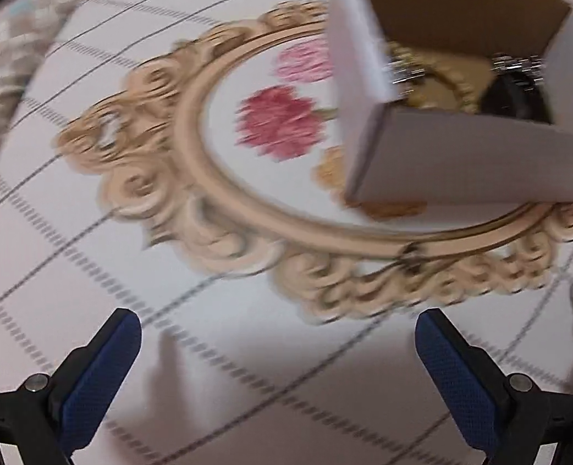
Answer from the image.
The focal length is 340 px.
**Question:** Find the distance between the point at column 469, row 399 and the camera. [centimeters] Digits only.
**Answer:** 7.1

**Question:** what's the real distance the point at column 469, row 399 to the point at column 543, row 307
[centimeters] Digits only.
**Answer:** 11.0

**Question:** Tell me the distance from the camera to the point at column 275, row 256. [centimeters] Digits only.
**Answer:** 14.8

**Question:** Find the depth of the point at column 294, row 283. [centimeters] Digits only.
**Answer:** 14.4

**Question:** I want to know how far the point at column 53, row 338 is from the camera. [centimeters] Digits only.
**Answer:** 13.2

